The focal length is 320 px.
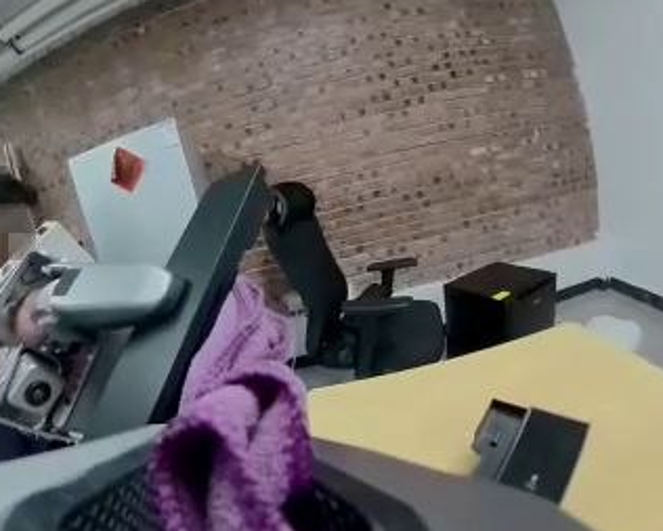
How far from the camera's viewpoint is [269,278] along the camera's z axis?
1.873m

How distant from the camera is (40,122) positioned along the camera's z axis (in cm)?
138.7

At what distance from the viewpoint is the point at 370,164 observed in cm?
182.1

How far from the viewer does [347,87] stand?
1709 mm

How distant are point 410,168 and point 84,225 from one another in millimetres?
2022

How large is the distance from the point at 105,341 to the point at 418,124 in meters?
1.966

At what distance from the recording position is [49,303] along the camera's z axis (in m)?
0.127

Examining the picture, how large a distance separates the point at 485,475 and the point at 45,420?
389 mm

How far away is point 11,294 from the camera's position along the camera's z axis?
0.426 feet

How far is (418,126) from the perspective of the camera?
5.958ft

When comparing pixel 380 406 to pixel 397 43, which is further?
pixel 397 43

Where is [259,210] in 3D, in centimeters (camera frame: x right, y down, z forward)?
(-3.8, -3.0, 17.1)

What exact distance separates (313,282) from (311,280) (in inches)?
0.64

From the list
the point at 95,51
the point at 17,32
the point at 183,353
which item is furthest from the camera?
the point at 95,51

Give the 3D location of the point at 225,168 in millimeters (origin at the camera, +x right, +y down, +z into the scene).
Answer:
(-572, -556, 1689)

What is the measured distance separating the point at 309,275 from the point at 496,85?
1.660m

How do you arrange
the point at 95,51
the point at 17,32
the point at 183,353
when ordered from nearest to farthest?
the point at 183,353 → the point at 17,32 → the point at 95,51

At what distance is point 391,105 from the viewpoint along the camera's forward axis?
1768mm

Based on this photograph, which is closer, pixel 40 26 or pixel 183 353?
pixel 183 353

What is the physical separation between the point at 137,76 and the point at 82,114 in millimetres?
428

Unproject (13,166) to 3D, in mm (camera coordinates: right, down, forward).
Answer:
(-1983, -699, 1336)

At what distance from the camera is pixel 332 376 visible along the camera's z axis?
5.848 ft
